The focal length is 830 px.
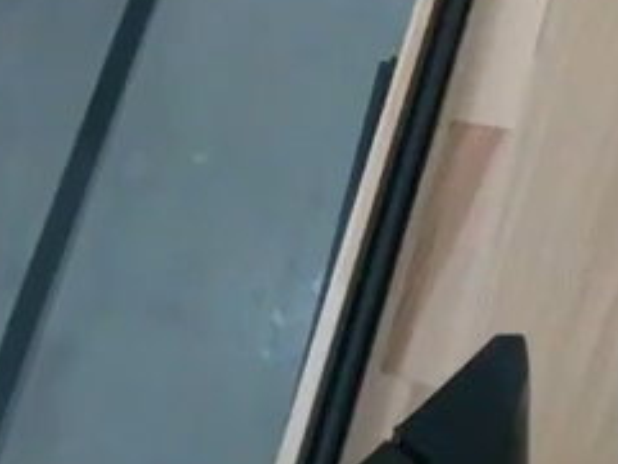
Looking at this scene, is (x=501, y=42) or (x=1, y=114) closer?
(x=501, y=42)

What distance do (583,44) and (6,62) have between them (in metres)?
1.917

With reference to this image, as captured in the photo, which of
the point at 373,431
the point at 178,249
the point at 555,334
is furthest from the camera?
the point at 178,249

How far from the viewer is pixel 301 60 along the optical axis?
172.0 centimetres

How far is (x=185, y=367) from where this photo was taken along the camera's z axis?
1637mm

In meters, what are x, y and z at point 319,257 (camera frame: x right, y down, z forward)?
(0.026, 0.047, 1.568)

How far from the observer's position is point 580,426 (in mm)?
345

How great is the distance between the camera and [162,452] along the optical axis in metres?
1.607

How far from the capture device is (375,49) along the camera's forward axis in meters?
1.642

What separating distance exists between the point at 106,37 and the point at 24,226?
451mm

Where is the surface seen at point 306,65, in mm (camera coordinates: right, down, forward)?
(3, -335, 1709)

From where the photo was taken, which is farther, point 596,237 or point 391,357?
point 391,357

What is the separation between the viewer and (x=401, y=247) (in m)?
0.546

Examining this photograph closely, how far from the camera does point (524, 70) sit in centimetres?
53.9

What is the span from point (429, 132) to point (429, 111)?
0.046ft

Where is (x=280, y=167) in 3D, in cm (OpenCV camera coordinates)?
(-4.6, -12.5, 166.8)

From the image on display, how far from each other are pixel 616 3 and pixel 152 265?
1.439 meters

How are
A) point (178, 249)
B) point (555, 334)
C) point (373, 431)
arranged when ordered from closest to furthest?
1. point (555, 334)
2. point (373, 431)
3. point (178, 249)

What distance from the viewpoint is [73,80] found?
198.9 cm

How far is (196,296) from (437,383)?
3.933ft

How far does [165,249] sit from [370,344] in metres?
1.243

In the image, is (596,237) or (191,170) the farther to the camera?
(191,170)

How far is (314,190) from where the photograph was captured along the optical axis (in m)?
1.614
